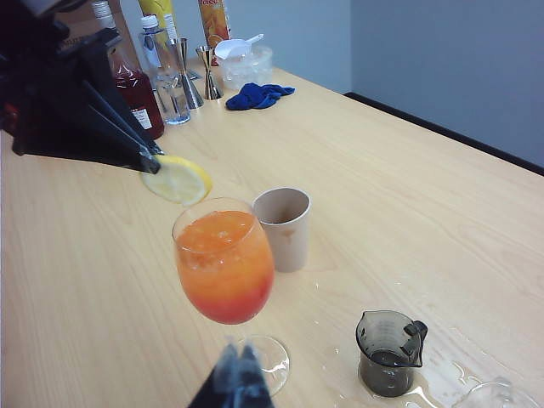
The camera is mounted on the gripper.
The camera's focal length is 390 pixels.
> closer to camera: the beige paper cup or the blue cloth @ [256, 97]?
The beige paper cup.
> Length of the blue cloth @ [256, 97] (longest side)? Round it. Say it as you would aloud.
Six inches.
